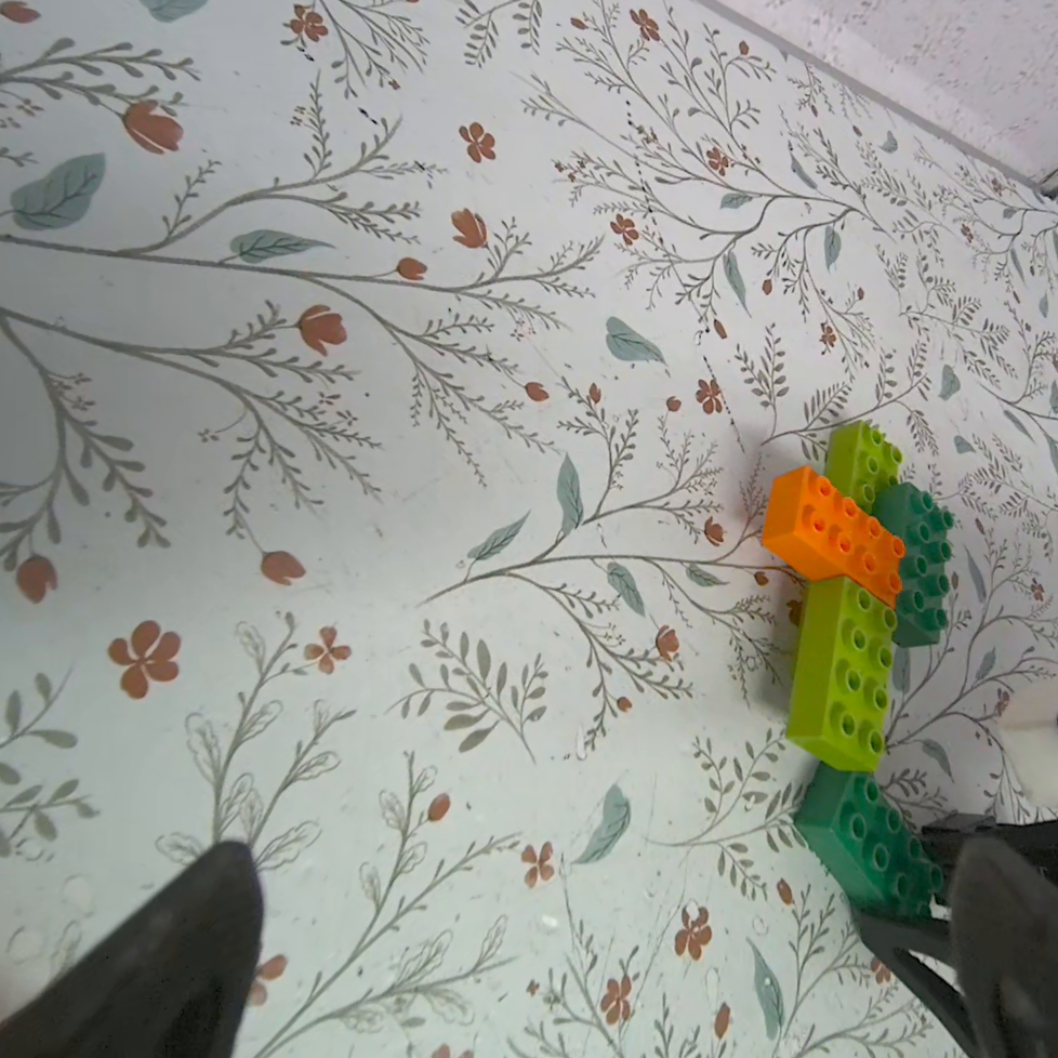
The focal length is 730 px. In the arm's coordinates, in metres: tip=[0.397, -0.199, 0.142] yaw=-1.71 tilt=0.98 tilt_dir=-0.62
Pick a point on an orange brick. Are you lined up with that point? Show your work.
Orange brick: pixel (836, 536)
Going straight down, the gripper lands at: (332, 814)
Error right in the picture ≈ 0.182 m
Error up in the picture ≈ 0.093 m
Picture right, in the arm's axes = (cos(yaw), sin(yaw)) = (cos(-1.71), sin(-1.71)) = (-0.139, -0.990)
Picture up, in the arm's axes = (-sin(yaw), cos(yaw)) = (0.990, -0.139)
Move = error right * picture right + error up * picture up = 0.182 * (-0.139, -0.990) + 0.093 * (0.990, -0.139) = (0.067, -0.193) m
Goal = tip + move = (0.397, -0.199) + (0.067, -0.193) = (0.464, -0.392) m
Distance to move = sqrt(0.067^2 + (-0.193)^2) = 0.204 m
Lined up (within 0.02 m)? 0.204 >= 0.02, so no
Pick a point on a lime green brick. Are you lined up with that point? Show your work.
Lime green brick: pixel (843, 678)
Going straight down, the gripper lands at: (332, 814)
Error right in the picture ≈ 0.179 m
Error up in the picture ≈ 0.039 m
Picture right, in the arm's axes = (cos(yaw), sin(yaw)) = (cos(-1.71), sin(-1.71)) = (-0.139, -0.990)
Picture up, in the arm's axes = (-sin(yaw), cos(yaw)) = (0.990, -0.139)
Move = error right * picture right + error up * picture up = 0.179 * (-0.139, -0.990) + 0.039 * (0.990, -0.139) = (0.014, -0.183) m
Goal = tip + move = (0.397, -0.199) + (0.014, -0.183) = (0.411, -0.382) m
Distance to move = sqrt(0.014^2 + (-0.183)^2) = 0.184 m
Lined up (within 0.02 m)? 0.184 >= 0.02, so no
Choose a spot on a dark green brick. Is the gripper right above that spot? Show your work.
Dark green brick: pixel (921, 555)
Going straight down, the gripper lands at: (332, 814)
Error right in the picture ≈ 0.238 m
Error up in the picture ≈ 0.093 m
Picture right, in the arm's axes = (cos(yaw), sin(yaw)) = (cos(-1.71), sin(-1.71)) = (-0.139, -0.990)
Picture up, in the arm's axes = (-sin(yaw), cos(yaw)) = (0.990, -0.139)
Move = error right * picture right + error up * picture up = 0.238 * (-0.139, -0.990) + 0.093 * (0.990, -0.139) = (0.059, -0.249) m
Goal = tip + move = (0.397, -0.199) + (0.059, -0.249) = (0.456, -0.448) m
Distance to move = sqrt(0.059^2 + (-0.249)^2) = 0.256 m
Lined up (within 0.02 m)? 0.256 >= 0.02, so no
